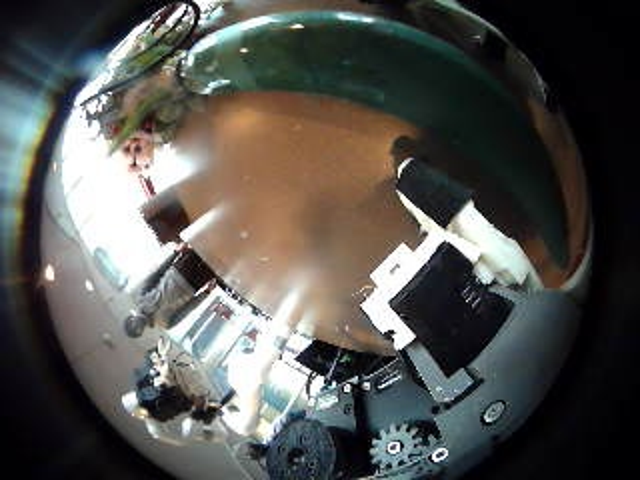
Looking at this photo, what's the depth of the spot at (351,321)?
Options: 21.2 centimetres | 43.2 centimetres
21.2 centimetres

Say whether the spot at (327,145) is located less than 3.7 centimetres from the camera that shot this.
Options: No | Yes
No

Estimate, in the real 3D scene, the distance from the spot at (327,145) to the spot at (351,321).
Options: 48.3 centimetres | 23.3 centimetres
23.3 centimetres

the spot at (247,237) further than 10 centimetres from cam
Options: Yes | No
Yes

